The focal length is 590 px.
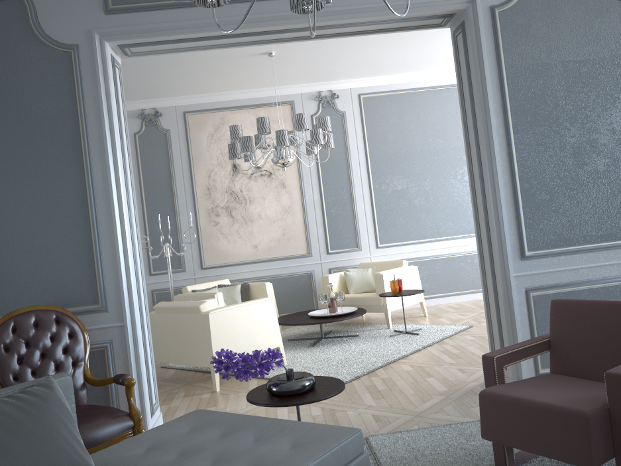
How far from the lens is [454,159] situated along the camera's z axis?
7000mm

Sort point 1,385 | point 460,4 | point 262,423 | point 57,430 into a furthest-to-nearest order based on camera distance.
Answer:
point 460,4 → point 1,385 → point 262,423 → point 57,430

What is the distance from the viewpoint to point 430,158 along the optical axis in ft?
22.9

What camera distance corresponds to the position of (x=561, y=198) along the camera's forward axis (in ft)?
10.9

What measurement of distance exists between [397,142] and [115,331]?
182 inches

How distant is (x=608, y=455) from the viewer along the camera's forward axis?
194 centimetres

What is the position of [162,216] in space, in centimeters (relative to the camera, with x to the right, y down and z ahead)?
(-170, -19, 675)

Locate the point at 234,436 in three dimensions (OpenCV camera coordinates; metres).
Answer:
(-0.26, 0.70, 2.03)

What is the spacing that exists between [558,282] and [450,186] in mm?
3779

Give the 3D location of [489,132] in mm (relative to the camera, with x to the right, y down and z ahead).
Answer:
(1007, -568, 3306)

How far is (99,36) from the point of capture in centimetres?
316

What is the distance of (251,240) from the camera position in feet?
22.4

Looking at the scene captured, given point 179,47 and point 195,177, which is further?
point 195,177

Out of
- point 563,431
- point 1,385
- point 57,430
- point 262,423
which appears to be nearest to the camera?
point 57,430

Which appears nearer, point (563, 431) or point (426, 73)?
point (563, 431)

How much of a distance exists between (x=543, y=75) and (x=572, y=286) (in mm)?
1200

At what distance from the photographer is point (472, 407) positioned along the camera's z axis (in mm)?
3178

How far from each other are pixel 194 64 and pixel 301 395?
4064 mm

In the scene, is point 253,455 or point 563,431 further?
point 563,431

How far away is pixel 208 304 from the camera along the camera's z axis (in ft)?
14.1

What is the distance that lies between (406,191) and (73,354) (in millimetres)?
4767

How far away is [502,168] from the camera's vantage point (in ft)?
10.8

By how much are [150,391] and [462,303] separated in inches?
177
